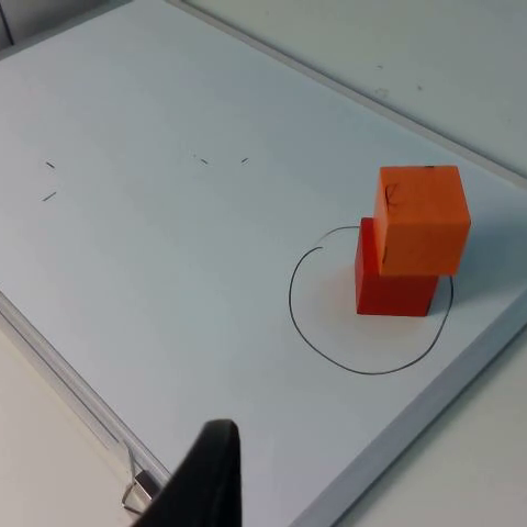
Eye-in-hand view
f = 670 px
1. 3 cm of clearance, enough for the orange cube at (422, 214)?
no
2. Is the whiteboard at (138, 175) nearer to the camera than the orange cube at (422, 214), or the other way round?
the orange cube
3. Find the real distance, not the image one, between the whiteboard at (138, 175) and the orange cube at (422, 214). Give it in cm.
28 cm
